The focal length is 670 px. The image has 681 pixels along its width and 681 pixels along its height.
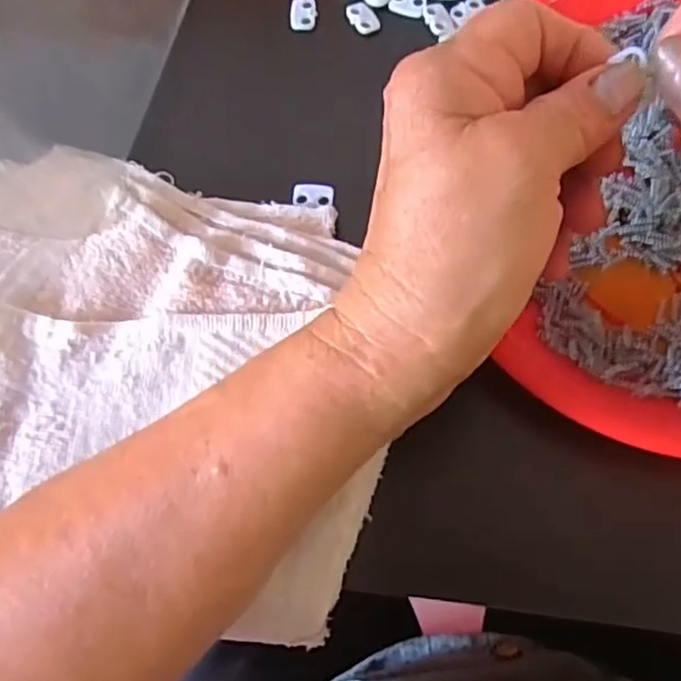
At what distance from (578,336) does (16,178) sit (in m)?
0.254

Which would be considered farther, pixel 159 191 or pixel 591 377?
pixel 159 191

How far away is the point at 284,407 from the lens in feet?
0.641

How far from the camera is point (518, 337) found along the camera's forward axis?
0.877 feet

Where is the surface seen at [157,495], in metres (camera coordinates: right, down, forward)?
(-0.054, 0.046, 0.201)

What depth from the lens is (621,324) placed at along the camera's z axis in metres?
0.277

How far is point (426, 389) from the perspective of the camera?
0.195m

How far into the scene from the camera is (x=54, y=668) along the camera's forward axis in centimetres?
19.8

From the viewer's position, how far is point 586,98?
200 mm

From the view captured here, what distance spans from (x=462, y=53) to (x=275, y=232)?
4.94 inches

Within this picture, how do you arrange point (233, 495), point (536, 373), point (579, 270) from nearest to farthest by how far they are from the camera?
point (233, 495) < point (536, 373) < point (579, 270)

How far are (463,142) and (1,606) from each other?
0.185 metres

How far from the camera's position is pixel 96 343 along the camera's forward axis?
10.94 inches

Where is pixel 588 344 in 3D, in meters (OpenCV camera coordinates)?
(0.102, 0.002, 0.267)

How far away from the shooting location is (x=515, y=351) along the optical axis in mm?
262

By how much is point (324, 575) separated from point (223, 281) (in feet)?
0.406

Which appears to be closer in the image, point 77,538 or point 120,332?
point 77,538

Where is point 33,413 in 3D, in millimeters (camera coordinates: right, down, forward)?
(-120, 29, 271)

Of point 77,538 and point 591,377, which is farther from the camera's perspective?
point 591,377

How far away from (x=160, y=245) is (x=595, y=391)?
0.628ft

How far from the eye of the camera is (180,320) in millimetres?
274

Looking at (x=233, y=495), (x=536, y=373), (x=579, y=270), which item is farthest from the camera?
(x=579, y=270)
